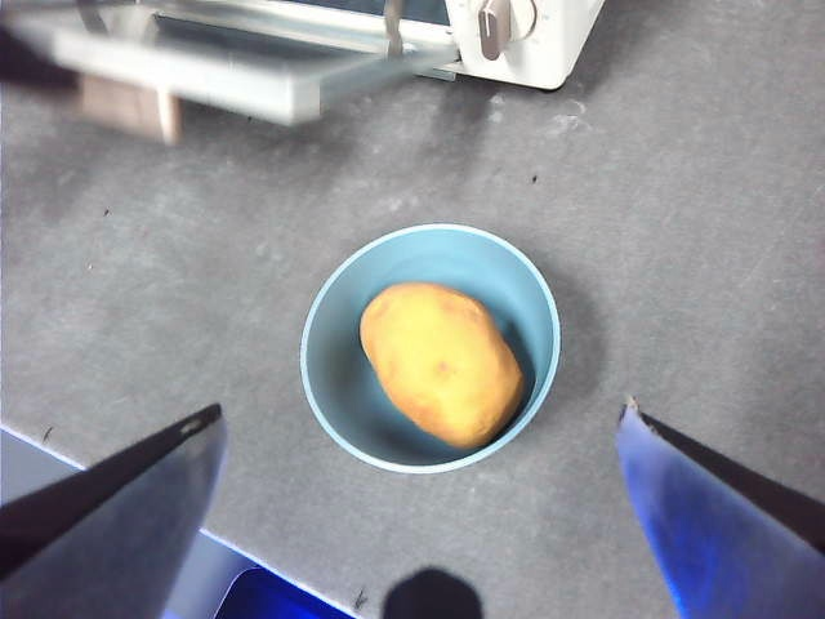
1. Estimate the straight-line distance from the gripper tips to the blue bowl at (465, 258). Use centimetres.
18.0 centimetres
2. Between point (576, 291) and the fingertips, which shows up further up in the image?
point (576, 291)
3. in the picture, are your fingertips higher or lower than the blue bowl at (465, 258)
lower
